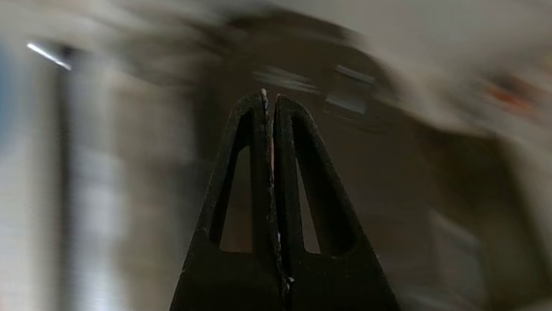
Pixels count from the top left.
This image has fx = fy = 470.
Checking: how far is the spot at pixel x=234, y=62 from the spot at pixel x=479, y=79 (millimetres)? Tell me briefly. The distance is about 765 mm.
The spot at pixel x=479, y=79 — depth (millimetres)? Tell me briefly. About 1059 mm.
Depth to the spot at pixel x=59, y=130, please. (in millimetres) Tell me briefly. Looks like 509 mm.
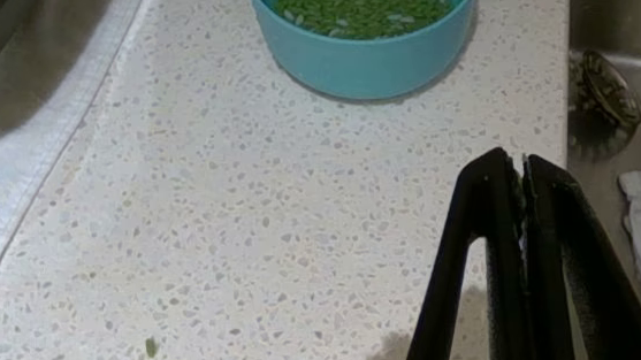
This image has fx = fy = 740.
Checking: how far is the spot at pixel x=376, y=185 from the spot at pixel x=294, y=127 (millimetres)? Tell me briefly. The distance is about 50 mm.
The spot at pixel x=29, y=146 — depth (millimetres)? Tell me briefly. About 349 mm.
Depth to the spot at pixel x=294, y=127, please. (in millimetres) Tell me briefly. Looks like 349 mm.
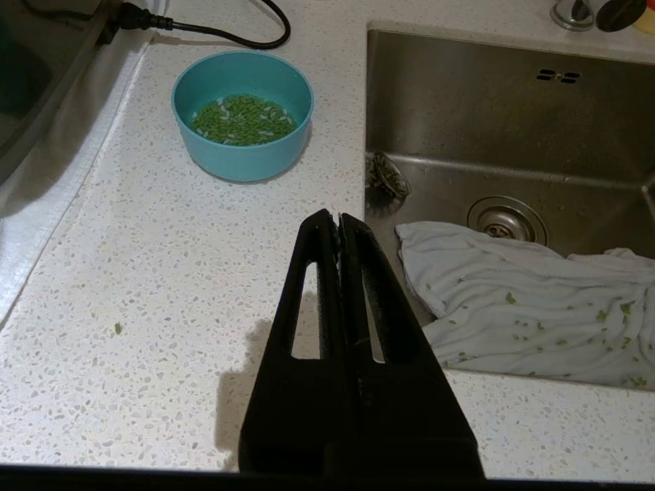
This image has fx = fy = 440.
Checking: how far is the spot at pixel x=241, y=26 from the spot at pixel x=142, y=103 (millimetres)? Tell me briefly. The distance is about 144 mm.
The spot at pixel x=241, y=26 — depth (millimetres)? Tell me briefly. About 447 mm.
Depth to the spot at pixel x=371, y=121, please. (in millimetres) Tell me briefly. Looks like 587 mm.
